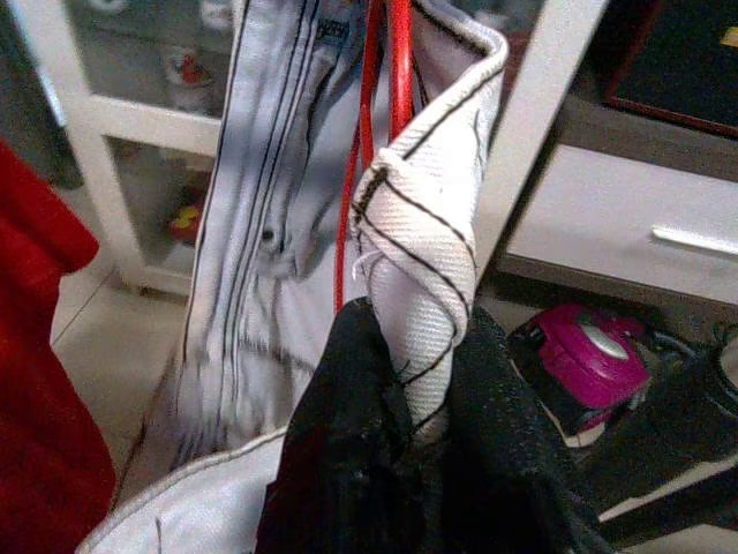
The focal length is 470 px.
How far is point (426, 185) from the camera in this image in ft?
0.19

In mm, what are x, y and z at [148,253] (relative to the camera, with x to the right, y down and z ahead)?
(-432, -35, 909)

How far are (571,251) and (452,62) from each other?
729 millimetres

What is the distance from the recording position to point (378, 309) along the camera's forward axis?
65 mm

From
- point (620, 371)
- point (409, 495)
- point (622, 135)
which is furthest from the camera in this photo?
point (620, 371)

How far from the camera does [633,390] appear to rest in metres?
0.84

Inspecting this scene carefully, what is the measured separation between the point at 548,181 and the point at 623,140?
0.10m

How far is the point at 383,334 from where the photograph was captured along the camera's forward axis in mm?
66

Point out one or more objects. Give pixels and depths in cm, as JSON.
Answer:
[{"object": "pale garment", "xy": [420, 300], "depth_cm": 6.1}]

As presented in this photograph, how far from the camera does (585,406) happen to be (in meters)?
0.87

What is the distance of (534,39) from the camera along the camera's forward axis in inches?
21.08

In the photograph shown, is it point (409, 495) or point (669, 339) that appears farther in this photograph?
point (669, 339)

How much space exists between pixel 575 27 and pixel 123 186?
713 mm

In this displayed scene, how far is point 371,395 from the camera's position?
60 mm

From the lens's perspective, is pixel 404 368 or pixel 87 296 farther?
pixel 87 296

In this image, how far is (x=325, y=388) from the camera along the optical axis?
2.48 inches

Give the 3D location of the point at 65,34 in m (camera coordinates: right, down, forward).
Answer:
(-0.400, -0.311, 0.612)

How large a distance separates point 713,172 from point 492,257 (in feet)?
1.06
